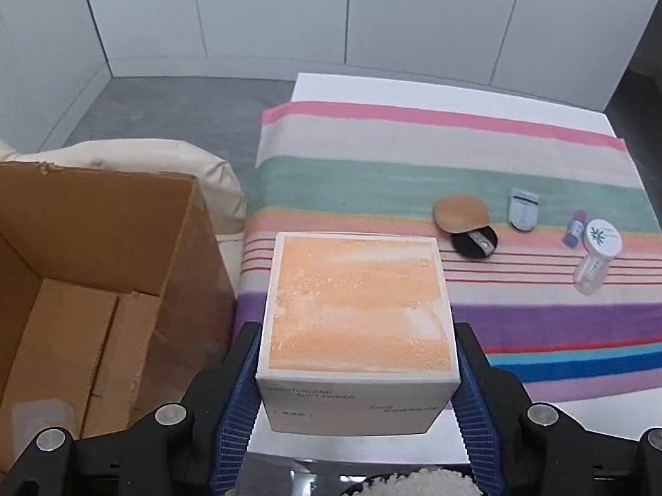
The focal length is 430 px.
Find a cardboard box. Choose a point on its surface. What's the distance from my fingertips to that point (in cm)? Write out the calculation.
Where the fingertips would meet: pixel (351, 338), depth ≈ 13.1 cm
Cardboard box: pixel (357, 346), depth ≈ 10.2 cm
Ahead = object depth - fingertip depth = 10.2 - 13.1 = -2.9 cm
Right of the fingertips ≈ 0.2 cm
Down from the fingertips ≈ -0.5 cm
Distance = √(ahead² + right² + down²) = √((-2.9)² + 0.2² + (-0.5)²) = 2.9 cm
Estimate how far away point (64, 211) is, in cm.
32.7
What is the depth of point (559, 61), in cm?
114.1
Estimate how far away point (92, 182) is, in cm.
29.3
